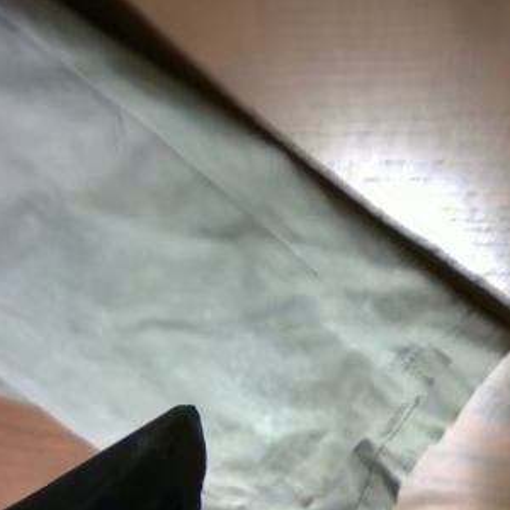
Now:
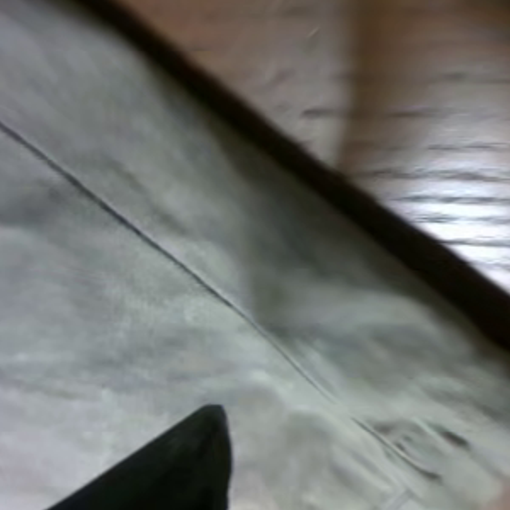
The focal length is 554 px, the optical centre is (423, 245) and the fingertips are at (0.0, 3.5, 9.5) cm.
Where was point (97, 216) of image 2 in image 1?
[262, 235]
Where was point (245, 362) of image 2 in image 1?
[325, 315]
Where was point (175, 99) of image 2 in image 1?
[304, 179]
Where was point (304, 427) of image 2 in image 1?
[353, 359]
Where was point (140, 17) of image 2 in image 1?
[286, 138]
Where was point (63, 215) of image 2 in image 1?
[246, 235]
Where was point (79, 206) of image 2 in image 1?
[254, 230]
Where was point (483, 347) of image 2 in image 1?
[455, 296]
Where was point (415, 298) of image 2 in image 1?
[420, 272]
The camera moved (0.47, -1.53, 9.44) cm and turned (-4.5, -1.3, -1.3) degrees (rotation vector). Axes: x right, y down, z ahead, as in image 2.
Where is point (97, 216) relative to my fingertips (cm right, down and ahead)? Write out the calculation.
In image 1: (262, 235)
Lens distortion: small
With the camera's turn undone = (262, 235) rotated by (4.5, 1.3, 1.3) degrees = (276, 188)
Disparity in x = 276 - 97 = 179 px
Pixels from centre = 276 - 423 = -147 px
Depth = (focal length × move right - pixels from centre × move ahead) / disparity = (554 × 0.47 - (-147) × 9.44) / 179 = (260.38 - (-1387.68)) / 179 = 1648.06 / 179 = 9.2 cm
Right of the camera = (x - centre x) × depth / focal length = (97 - 423) × 9.2 / 554 = -5.4 cm
Down from the camera = (y - centre y) × depth / focal length = (216 - 245) × 9.2 / 554 = -0.5 cm
From the fingertips = (right, down, depth) - fingertips = (-5.4, -0.5, 9.2) - (0.0, 3.5, 9.5) = (-5.4, -4.0, -0.3) cm
Would closing now pinch that exact spot? no
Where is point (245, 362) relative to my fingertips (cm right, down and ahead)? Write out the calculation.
In image 1: (325, 315)
Lens distortion: small
With the camera's turn undone = (325, 315) rotated by (4.5, 1.3, 1.3) degrees = (337, 269)
Disparity in y = 269 - 362 = -93 px
Pixels from centre = 269 - 245 = 24 px
Depth = (focal length × move down - pixels from centre × move ahead) / disparity = (554 × (-1.53) - 24 × 9.44) / (-93) = (-847.62 - 226.56) / (-93) = -1074.18 / (-93) = 11.6 cm
Right of the camera = (x - centre x) × depth / focal length = (245 - 423) × 11.6 / 554 = -3.7 cm
Down from the camera = (y - centre y) × depth / focal length = (362 - 245) × 11.6 / 554 = 2.4 cm
From the fingertips = (right, down, depth) - fingertips = (-3.7, 2.4, 11.6) - (0.0, 3.5, 9.5) = (-3.7, -1.1, 2.1) cm
Would closing now pinch that exact spot? no
